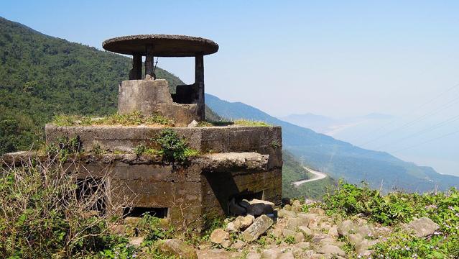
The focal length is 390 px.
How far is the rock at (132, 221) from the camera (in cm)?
683.2
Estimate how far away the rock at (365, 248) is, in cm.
576.2
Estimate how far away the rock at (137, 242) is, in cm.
640.2
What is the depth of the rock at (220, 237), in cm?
672.3
